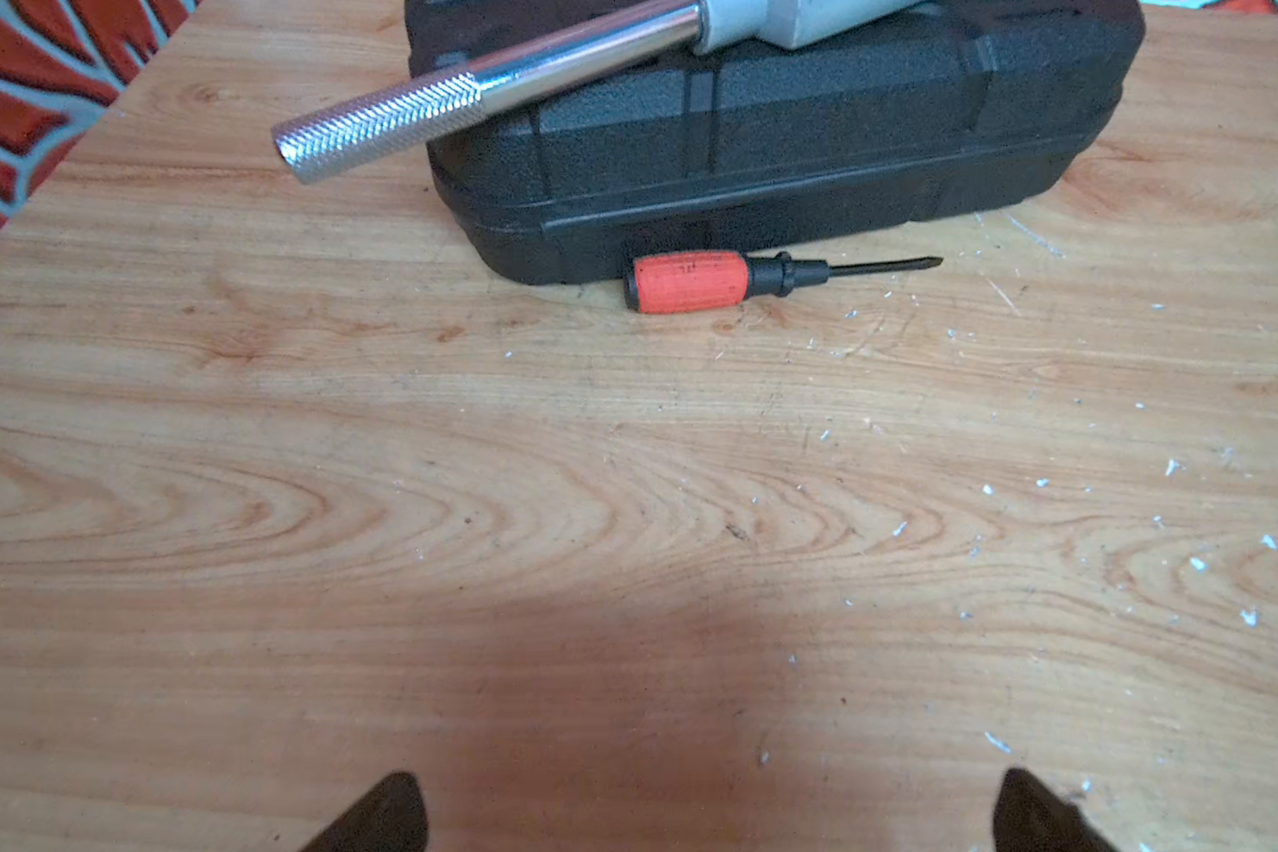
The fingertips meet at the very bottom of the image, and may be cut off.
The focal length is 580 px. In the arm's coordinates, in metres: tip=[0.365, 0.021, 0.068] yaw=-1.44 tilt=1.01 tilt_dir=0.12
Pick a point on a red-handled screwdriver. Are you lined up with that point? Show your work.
Red-handled screwdriver: at (677, 283)
Where the gripper would land if lowered straight down: (695, 820)
Offset right in the image ~ -0.006 m
Offset up in the image ~ 0.148 m
Image right, in the arm's axes = (cos(yaw), sin(yaw)) = (cos(-1.44), sin(-1.44)) = (0.130, -0.991)
Image up, in the arm's axes = (-sin(yaw), cos(yaw)) = (0.991, 0.130)
Move = offset right * image right + offset up * image up = -0.006 * (0.130, -0.991) + 0.148 * (0.991, 0.130) = (0.146, 0.025) m
Target = tip + move = (0.365, 0.021) + (0.146, 0.025) = (0.511, 0.046) m
Length of the move = sqrt(0.146**2 + 0.025**2) = 0.148 m
Lined up (within 0.02 m)? 0.148 >= 0.02, so no
